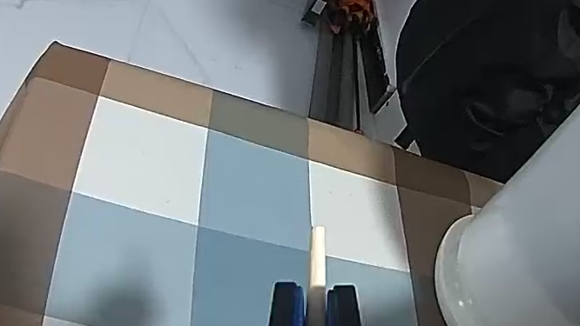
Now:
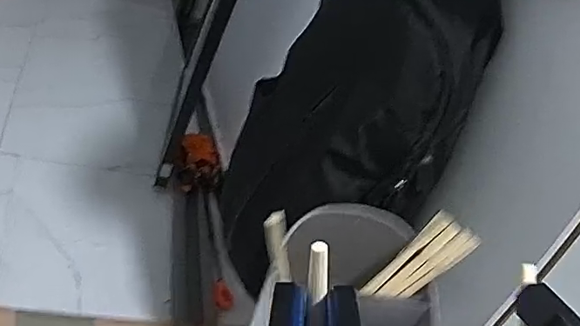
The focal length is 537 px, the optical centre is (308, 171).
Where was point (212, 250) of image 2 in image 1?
[355, 98]
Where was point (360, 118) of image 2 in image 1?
out of view
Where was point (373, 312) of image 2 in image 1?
out of view
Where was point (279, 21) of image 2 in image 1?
out of view
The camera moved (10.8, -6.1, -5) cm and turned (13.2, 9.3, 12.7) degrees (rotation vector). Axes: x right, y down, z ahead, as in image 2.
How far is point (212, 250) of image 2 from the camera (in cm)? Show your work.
Match in image 1: (355, 98)
Lens distortion: small
Without the rotation = (355, 98) rotated by (-13.2, -9.3, -12.7) degrees = (265, 223)
Disparity in x = 265 - 212 = 53 px
Pixels from centre = 265 - 308 = -43 px
Depth = (focal length * move right - pixels from centre * move ahead) / disparity = (537 * 10.8 - (-43) * (-5)) / 53 = (5799.6 - 215) / 53 = 5584.6 / 53 = 105.4 cm
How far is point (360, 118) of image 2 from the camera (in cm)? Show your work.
Match in image 1: out of view, so can't triangulate
Depth: about 50.8 cm
